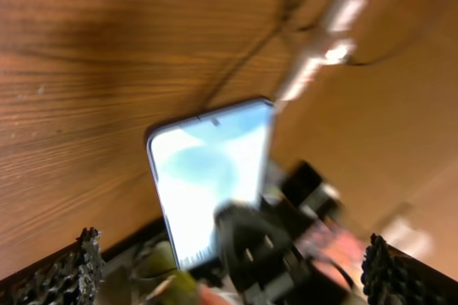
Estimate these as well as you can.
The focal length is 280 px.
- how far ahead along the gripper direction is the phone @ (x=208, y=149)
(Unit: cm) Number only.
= 7.5
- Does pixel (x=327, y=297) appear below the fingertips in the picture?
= yes
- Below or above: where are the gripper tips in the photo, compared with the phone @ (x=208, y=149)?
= below
